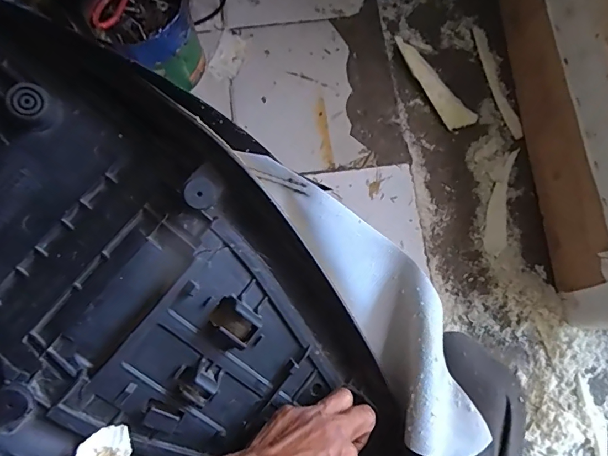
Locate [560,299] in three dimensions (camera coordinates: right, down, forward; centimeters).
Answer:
(40.9, 11.4, 69.7)

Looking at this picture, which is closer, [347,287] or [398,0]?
[347,287]

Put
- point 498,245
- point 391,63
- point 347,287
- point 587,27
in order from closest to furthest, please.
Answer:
point 347,287 → point 587,27 → point 498,245 → point 391,63

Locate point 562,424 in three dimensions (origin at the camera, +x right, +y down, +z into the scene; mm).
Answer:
(387, 294, 652)

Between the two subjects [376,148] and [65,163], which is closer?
[65,163]

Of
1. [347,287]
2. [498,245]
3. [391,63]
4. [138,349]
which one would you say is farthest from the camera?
[391,63]

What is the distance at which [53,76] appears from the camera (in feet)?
1.230

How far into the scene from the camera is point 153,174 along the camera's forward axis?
1.234 feet

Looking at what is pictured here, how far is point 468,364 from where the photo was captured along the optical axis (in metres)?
0.421

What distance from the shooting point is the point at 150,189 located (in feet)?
1.233

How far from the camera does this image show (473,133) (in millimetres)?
777

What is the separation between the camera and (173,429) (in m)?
0.354

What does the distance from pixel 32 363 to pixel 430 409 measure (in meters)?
0.325

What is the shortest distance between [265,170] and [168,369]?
0.180 metres

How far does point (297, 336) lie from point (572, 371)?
1.704 ft

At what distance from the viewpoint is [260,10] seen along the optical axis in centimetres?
83.7

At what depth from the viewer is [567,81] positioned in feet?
2.101

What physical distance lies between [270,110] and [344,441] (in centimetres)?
58.4

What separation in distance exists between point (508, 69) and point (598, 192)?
1.072 ft

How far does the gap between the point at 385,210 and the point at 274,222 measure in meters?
0.394

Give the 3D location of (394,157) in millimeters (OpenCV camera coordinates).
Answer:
(157, -123, 760)

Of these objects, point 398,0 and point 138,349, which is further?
point 398,0

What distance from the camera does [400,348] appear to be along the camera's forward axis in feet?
1.342
